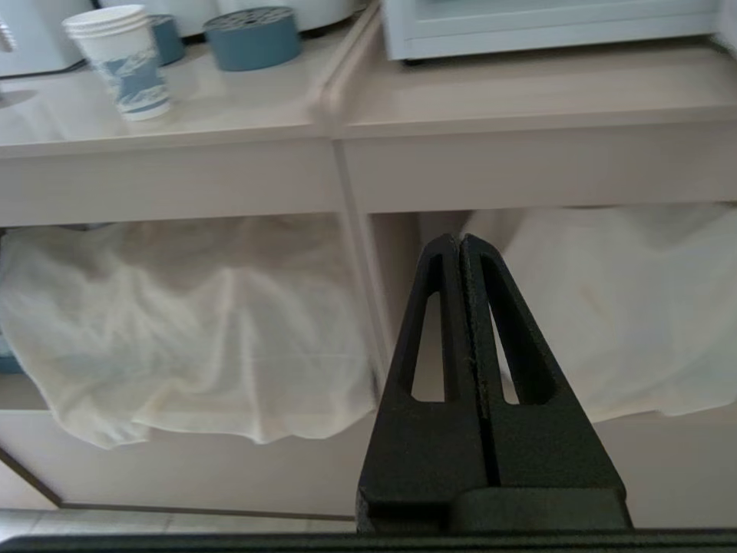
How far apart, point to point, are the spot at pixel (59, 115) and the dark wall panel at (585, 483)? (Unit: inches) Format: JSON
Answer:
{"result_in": null}
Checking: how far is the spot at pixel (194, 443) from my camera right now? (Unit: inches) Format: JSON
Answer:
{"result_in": 36.9}
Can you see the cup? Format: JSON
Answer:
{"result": true}
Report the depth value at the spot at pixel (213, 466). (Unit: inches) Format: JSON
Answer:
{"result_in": 39.0}
